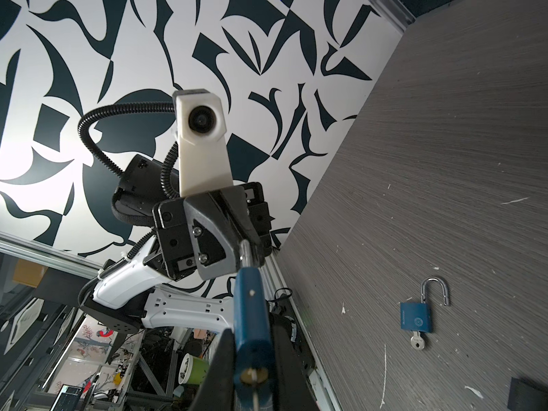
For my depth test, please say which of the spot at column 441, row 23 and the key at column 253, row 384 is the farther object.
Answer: The spot at column 441, row 23
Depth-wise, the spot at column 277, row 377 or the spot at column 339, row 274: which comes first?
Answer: The spot at column 277, row 377
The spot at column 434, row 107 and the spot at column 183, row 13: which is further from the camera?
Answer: The spot at column 183, row 13
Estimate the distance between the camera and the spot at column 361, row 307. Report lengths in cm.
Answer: Approximately 42.7 cm
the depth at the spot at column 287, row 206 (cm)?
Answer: Approximately 80.2 cm
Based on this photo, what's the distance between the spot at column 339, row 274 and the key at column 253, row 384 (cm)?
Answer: Approximately 46.8 cm
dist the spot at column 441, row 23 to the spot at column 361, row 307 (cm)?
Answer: Approximately 59.5 cm
